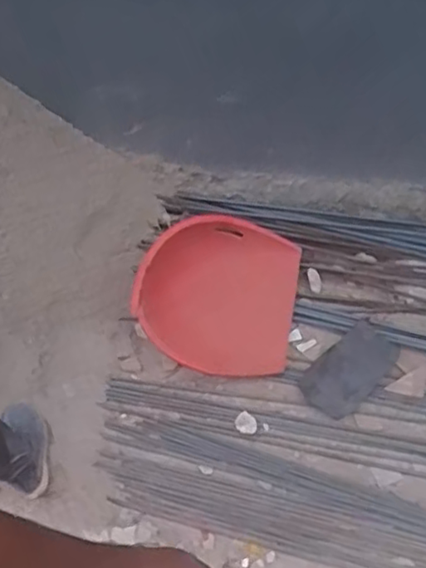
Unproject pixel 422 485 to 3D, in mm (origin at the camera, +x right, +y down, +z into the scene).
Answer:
(504, 485, 1539)

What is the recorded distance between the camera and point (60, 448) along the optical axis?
1.65 m

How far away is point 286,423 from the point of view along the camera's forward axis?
1.65 meters

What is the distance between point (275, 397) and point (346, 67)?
2.996 feet

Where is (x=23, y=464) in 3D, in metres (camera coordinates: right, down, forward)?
(-0.444, 0.424, 1.509)

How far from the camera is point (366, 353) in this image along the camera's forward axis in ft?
5.58

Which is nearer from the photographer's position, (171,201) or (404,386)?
(404,386)

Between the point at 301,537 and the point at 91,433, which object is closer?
the point at 301,537

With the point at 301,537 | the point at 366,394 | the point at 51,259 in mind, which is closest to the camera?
the point at 301,537

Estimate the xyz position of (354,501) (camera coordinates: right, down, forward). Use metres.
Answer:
(0.337, 0.519, 1.529)

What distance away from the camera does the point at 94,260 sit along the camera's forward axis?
1908mm

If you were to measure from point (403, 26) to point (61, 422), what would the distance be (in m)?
1.37

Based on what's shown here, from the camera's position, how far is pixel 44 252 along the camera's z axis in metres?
1.85

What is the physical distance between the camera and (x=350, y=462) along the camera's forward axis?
1.59 metres

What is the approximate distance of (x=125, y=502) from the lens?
1568 mm

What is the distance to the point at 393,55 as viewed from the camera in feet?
5.61

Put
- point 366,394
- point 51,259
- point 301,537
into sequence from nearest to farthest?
1. point 301,537
2. point 366,394
3. point 51,259

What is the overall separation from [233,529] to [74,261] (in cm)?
87.2

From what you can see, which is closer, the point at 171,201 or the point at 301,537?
the point at 301,537

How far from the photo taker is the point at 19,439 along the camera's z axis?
1.54 meters

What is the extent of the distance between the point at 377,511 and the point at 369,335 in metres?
0.45

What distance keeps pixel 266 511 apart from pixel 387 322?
0.63 m

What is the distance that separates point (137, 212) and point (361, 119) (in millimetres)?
713
